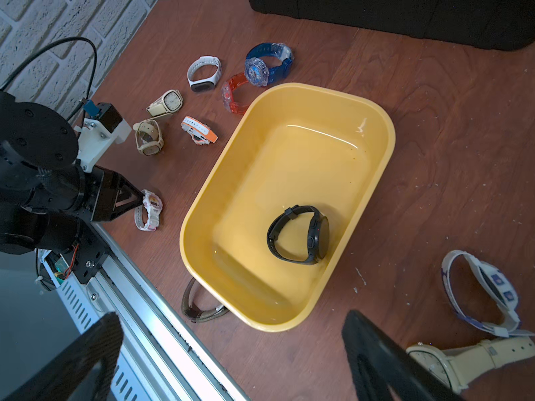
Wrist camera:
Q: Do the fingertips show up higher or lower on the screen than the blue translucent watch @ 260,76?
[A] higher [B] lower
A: B
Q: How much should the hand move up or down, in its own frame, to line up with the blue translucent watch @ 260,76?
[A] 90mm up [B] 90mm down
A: A
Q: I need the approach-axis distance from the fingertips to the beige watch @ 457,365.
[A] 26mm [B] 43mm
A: B
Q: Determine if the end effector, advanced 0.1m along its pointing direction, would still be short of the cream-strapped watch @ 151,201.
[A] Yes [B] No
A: A
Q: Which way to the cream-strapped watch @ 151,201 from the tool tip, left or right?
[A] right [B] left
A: B
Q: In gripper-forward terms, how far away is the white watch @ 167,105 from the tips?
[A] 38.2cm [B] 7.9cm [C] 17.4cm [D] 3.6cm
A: A
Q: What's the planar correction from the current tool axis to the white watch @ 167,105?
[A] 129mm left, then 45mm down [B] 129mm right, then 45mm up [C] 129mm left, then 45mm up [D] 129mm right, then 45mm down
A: C
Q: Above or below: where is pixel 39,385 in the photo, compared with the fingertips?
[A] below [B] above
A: A
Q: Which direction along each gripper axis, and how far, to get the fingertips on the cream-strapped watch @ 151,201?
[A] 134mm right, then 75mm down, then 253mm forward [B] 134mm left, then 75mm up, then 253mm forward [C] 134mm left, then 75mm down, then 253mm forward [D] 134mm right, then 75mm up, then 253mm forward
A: C
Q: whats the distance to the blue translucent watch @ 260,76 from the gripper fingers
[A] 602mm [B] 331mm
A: B
